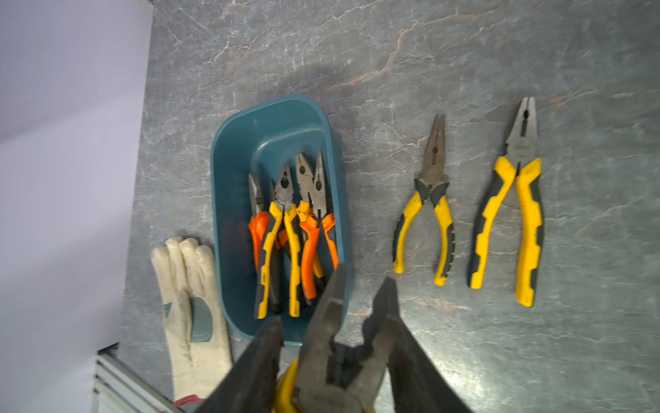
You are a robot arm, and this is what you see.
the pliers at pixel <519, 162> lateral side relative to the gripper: right
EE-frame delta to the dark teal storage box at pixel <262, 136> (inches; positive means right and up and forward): -3.8, 0.7, 10.2
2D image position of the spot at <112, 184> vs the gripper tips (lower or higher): higher
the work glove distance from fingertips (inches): 14.8
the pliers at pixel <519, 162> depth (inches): 8.3
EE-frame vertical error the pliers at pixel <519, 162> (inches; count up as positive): 0.9
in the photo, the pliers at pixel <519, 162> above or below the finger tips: above
